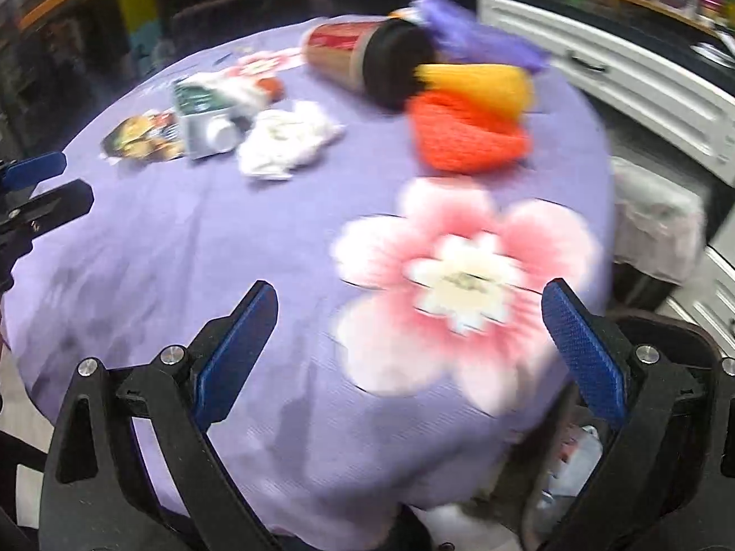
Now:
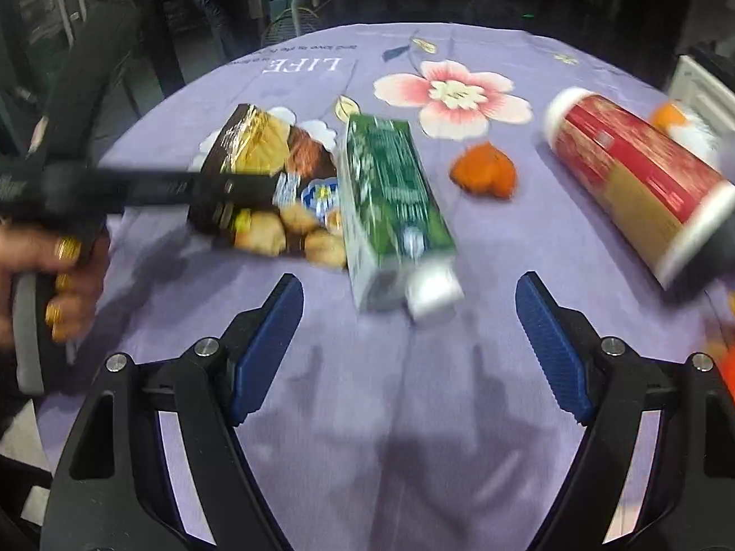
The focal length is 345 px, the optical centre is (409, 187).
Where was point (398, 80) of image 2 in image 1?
[221, 72]
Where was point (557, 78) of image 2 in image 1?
hidden
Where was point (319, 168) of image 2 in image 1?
[171, 121]
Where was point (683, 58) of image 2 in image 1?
out of view
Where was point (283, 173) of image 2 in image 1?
[150, 127]
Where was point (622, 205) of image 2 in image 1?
[333, 68]
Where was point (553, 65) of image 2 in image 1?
hidden
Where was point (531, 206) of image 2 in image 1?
[292, 99]
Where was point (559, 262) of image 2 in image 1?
hidden
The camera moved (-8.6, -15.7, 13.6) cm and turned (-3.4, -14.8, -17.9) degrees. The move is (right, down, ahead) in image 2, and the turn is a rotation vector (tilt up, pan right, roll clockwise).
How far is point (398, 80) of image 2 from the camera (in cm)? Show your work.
Same point in image 1: (221, 72)
Lens distortion: too large to triangulate
Estimated depth ≈ 37.7 cm
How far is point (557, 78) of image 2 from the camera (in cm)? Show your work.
Same point in image 1: hidden, so can't triangulate
Estimated depth ≈ 39.4 cm
